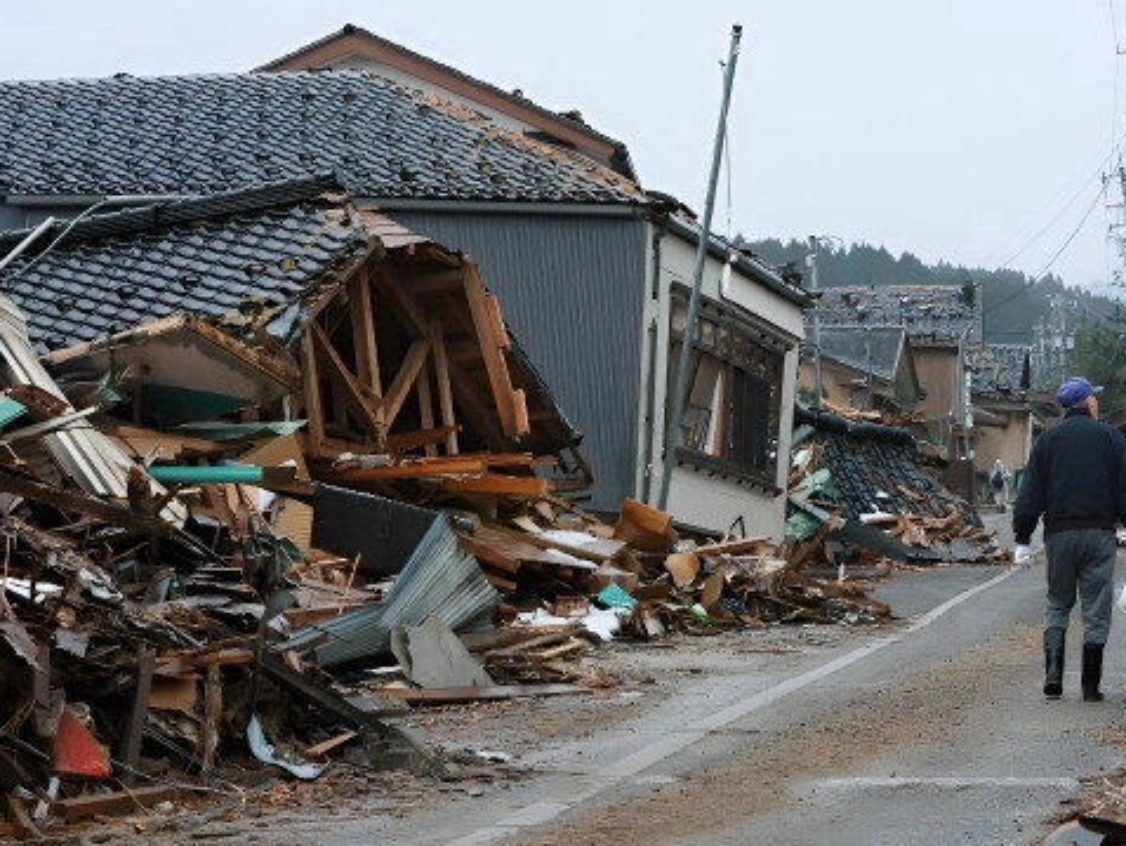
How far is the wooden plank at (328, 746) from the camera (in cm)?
1031.2
